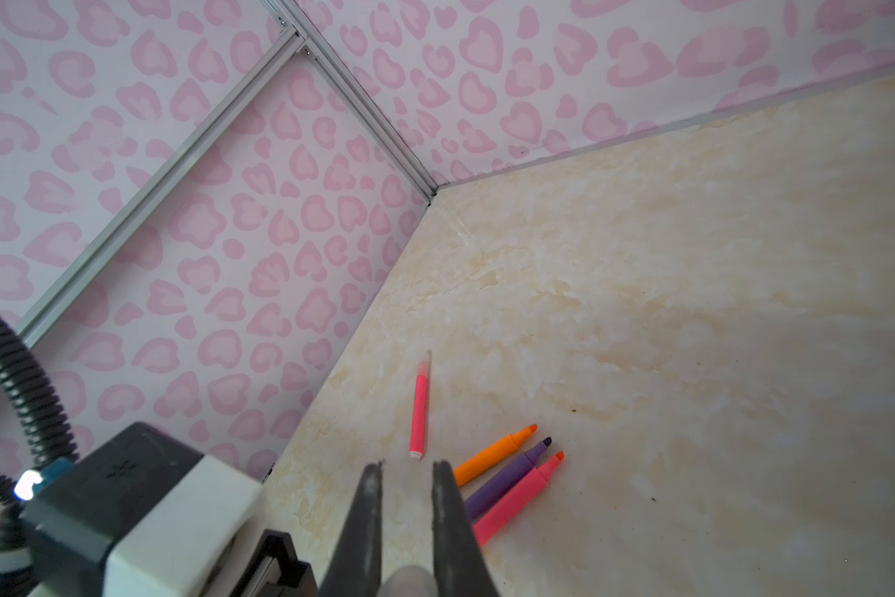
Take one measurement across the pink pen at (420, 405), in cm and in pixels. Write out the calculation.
Physical size ~ 13.7 cm
Edge pixels: (415, 458), (426, 352)
Size in pixels = sqrt((426 - 415)**2 + (458 - 352)**2) = 107 px
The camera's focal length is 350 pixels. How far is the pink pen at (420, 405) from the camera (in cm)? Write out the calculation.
Distance = focal length * physical size / size in pixels = 350 * 13.7 / 107 = 44.8 cm
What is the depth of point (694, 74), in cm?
40.9
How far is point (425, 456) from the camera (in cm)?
40.5
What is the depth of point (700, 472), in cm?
24.3
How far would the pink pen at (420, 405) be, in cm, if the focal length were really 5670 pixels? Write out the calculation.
Distance = focal length * physical size / size in pixels = 5670 * 13.7 / 107 = 726.0 cm
